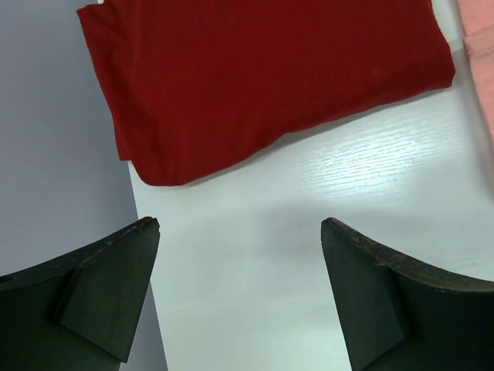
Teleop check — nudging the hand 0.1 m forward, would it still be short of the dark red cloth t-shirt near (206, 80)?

Yep

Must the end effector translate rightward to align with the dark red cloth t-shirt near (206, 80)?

Nope

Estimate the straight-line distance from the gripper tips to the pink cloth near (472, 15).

0.180 m

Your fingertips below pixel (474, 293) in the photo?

Nope

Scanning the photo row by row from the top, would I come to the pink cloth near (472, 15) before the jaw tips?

Yep

